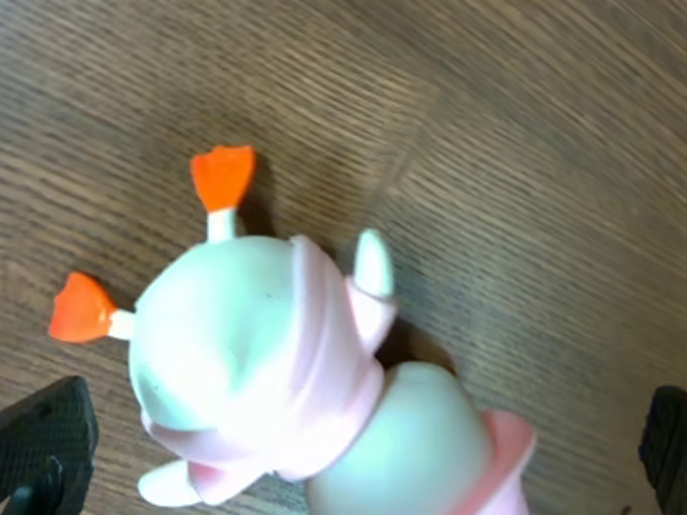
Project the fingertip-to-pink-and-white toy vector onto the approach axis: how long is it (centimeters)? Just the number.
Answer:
1.5
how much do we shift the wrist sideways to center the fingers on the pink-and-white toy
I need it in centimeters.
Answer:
left: 2.2
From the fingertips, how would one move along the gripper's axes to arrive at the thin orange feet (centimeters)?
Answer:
left: 3.8 / up: 1.9 / forward: 5.6
